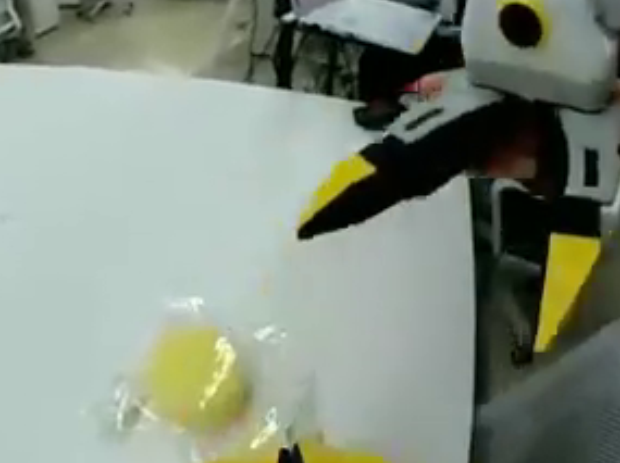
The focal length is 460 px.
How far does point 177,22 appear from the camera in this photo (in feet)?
12.171

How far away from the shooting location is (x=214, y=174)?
1.933 ft

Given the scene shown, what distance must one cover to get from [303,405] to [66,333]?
227mm

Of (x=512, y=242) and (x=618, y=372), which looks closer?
(x=618, y=372)

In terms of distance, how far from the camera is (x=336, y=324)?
42.4 cm

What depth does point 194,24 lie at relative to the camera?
3.665m

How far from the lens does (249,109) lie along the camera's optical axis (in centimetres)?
74.3

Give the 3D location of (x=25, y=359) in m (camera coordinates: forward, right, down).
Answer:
(0.351, -0.259, 0.118)

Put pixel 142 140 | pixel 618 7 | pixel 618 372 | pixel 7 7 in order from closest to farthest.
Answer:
pixel 618 7, pixel 618 372, pixel 142 140, pixel 7 7

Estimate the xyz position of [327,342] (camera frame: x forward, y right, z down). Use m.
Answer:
(0.407, 0.016, 0.100)

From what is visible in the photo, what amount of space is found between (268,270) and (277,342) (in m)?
0.090

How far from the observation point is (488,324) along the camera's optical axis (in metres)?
1.391

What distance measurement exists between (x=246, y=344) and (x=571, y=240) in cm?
30.4

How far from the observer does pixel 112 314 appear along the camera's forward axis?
40.5cm

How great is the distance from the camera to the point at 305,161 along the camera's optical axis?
631 millimetres

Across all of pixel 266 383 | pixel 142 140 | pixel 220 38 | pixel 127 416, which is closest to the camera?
pixel 127 416

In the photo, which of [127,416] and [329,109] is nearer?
[127,416]

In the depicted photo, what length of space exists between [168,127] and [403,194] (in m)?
0.543

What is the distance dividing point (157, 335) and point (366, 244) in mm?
246

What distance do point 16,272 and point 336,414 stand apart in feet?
1.191

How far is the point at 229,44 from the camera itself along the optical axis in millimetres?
3241

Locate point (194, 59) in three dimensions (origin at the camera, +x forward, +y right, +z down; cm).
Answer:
(298.0, -79.2, -119.6)

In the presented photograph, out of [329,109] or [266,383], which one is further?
[329,109]
